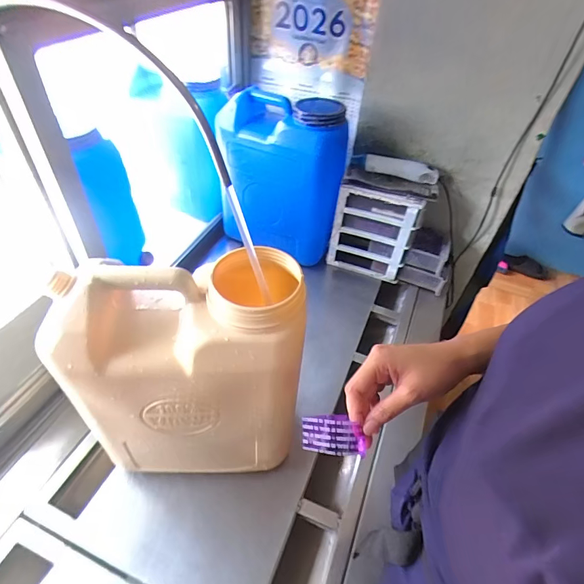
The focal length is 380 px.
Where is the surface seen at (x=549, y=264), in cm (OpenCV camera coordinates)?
(130.8, -14.2, 194.4)

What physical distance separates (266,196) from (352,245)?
0.268 meters

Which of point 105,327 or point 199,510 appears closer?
point 105,327

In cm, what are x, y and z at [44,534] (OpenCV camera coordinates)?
(-39.6, 38.8, 61.3)

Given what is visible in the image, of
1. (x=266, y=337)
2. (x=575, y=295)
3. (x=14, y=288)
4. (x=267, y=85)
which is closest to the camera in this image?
(x=575, y=295)

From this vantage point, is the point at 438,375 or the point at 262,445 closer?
the point at 438,375

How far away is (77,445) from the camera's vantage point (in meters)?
0.710

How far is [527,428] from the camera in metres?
0.211

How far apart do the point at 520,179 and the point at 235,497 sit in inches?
36.50

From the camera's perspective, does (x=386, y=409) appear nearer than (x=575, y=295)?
No

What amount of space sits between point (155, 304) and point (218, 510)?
1.283 feet

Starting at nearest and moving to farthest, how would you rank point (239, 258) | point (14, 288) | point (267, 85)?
point (239, 258)
point (14, 288)
point (267, 85)

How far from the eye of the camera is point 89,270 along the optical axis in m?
0.456

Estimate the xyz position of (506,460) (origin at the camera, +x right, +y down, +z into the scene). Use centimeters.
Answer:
(11.7, 9.2, 20.9)

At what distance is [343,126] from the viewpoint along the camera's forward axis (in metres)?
0.858

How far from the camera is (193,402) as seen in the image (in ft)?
1.625

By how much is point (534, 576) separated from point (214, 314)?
37.3cm

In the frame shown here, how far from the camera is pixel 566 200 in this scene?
1.766m

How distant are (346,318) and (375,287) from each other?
0.137m

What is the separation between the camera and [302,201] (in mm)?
998

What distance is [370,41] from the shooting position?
2.817ft

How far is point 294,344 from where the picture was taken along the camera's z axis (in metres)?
0.465

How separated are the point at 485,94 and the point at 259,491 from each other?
89.1 centimetres
